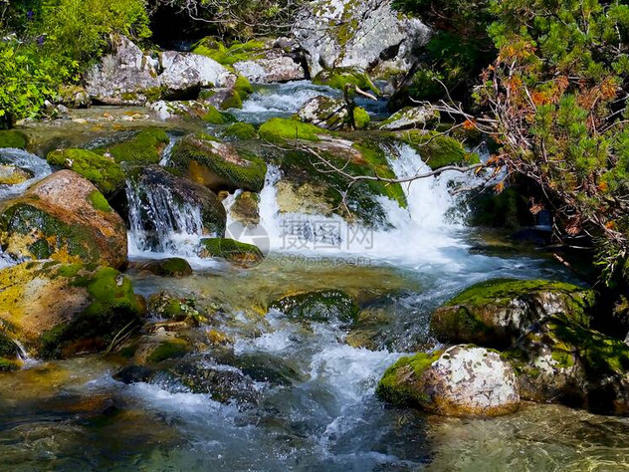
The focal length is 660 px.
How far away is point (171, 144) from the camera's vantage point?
12.7 meters

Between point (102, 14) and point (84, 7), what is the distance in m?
0.46

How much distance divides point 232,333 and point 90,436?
2461mm

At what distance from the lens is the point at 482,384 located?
235 inches

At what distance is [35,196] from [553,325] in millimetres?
6720

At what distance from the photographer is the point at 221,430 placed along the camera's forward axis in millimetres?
5553

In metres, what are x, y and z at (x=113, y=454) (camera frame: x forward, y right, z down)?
(5.01, -1.54, 1.67)

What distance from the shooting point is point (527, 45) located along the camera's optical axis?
221 inches

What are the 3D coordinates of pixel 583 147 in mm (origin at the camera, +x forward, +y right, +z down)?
(4462, 1790, -585)

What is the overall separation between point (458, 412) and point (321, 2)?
6.25 meters

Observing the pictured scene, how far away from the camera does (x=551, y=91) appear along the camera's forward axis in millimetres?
5190

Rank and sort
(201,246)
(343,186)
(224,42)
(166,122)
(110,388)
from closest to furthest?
1. (110,388)
2. (201,246)
3. (343,186)
4. (166,122)
5. (224,42)

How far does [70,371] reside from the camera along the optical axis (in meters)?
6.45

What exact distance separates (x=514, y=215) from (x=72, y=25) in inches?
453

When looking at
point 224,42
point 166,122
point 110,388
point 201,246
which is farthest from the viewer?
point 224,42

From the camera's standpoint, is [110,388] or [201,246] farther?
[201,246]

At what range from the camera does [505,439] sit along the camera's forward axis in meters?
5.45

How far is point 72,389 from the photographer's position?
6.06 m

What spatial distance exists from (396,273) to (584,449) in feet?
15.6

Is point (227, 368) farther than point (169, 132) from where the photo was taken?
No

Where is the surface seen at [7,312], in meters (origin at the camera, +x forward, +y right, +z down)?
(7.00, -3.29, 0.82)

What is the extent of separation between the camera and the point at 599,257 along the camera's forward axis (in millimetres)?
7678

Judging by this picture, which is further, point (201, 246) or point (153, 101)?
point (153, 101)
